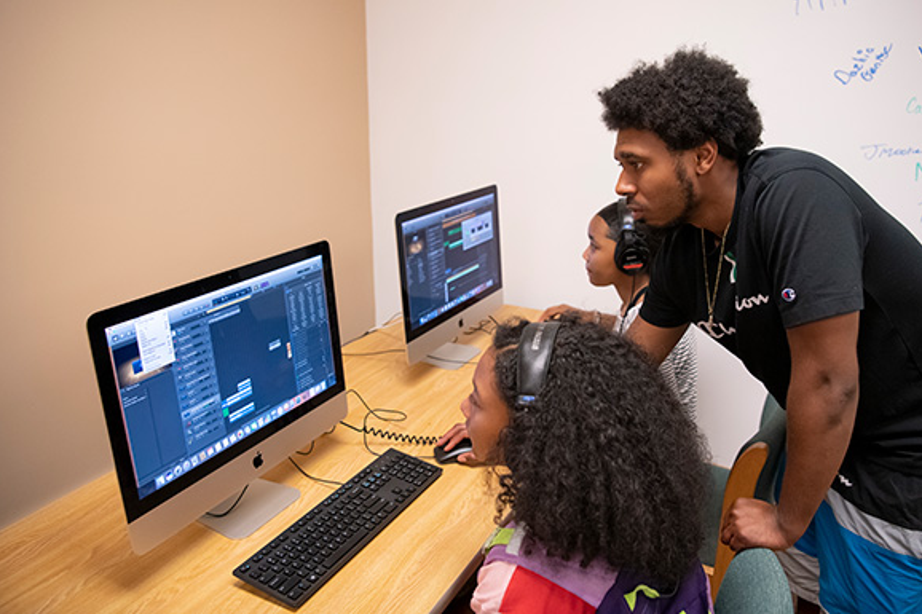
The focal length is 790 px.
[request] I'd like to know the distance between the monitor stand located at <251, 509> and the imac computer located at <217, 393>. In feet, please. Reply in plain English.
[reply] Around 0.8 ft, point to point.
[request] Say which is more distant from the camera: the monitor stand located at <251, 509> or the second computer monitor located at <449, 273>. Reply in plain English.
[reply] My answer is the second computer monitor.
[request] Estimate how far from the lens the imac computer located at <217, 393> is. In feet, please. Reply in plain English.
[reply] 4.3 ft, roughly.
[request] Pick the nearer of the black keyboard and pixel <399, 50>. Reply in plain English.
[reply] The black keyboard is closest.
